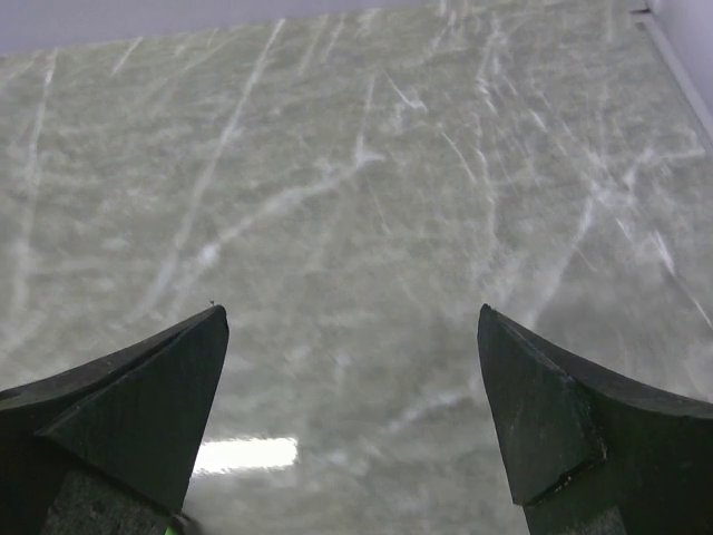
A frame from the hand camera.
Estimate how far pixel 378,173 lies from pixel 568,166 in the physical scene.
~14.3 cm

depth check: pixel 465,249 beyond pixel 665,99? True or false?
False

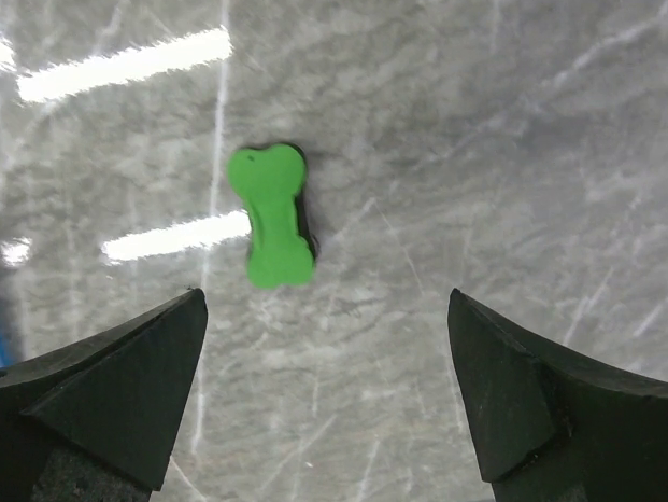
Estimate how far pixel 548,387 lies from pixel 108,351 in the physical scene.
~9.0 cm

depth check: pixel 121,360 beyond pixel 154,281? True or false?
False

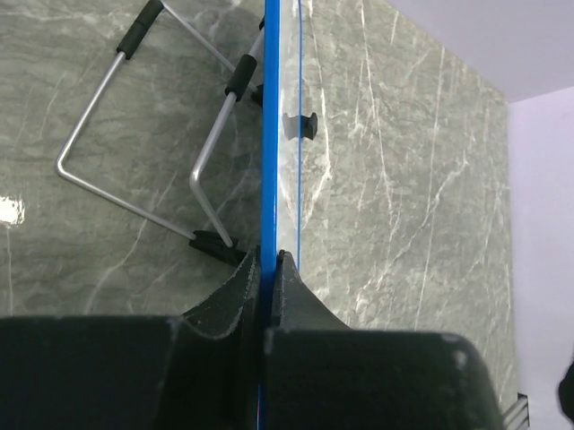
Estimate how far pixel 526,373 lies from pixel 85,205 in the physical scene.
~99.6 cm

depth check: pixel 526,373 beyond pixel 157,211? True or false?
True

